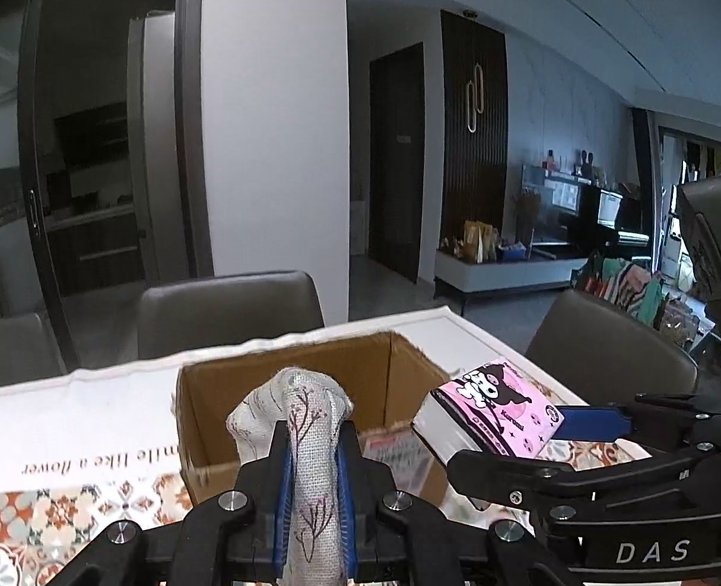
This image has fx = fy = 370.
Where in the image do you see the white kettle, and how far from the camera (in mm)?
White kettle not found
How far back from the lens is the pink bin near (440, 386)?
Not visible
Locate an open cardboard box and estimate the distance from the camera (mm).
(212, 411), 337 mm
